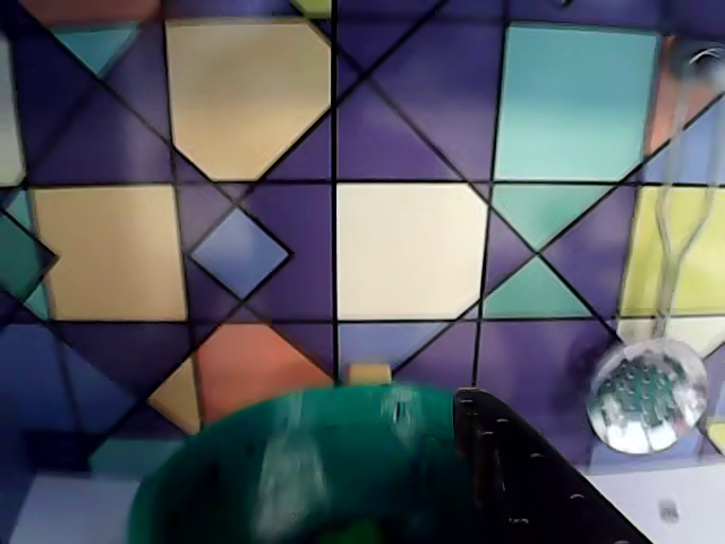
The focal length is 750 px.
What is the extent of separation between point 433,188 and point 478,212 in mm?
19

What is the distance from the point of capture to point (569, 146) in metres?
0.263

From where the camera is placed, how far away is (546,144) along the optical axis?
0.262 m

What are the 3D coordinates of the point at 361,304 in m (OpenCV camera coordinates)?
(-0.010, 0.014, 0.286)

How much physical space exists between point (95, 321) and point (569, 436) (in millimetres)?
205

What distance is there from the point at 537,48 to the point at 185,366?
18.1 cm

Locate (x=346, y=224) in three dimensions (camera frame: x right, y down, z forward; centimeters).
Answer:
(-1.5, -1.6, 27.1)

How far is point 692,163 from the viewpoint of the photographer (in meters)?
0.269

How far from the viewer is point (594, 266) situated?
0.285m

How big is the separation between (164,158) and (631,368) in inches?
7.88

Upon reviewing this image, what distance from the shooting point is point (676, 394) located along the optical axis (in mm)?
307

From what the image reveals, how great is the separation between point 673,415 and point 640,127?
0.127 metres

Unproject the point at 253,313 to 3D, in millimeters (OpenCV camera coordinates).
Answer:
(-52, 17, 285)

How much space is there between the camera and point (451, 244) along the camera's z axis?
0.277 metres

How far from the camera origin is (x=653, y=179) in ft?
0.890

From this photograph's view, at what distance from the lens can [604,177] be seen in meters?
0.269

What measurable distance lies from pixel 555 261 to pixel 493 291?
0.087 ft

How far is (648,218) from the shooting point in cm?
27.8
